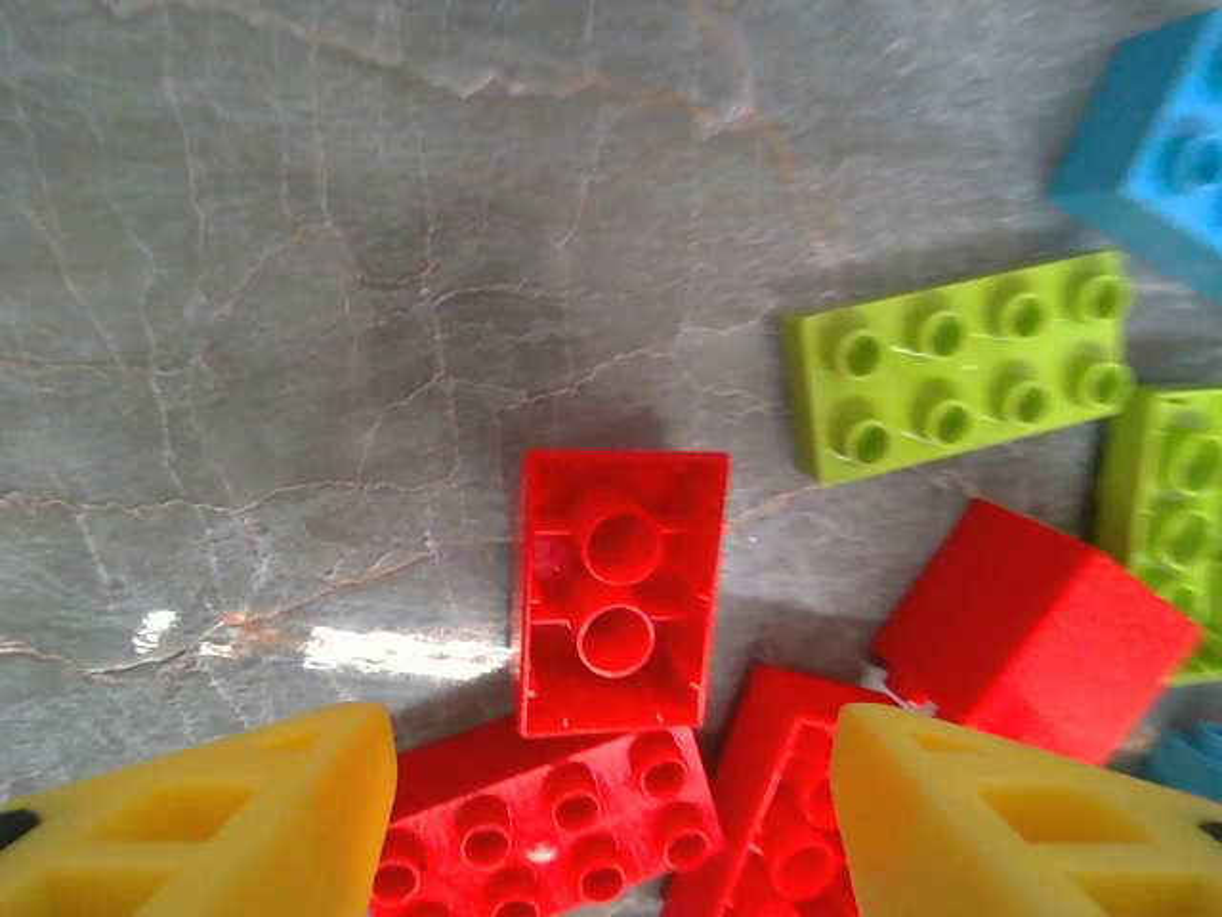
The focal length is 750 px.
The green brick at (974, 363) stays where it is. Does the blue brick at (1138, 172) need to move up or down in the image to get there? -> down
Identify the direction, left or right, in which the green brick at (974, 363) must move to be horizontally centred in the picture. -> left
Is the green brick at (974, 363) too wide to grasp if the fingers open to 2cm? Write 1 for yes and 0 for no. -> 1
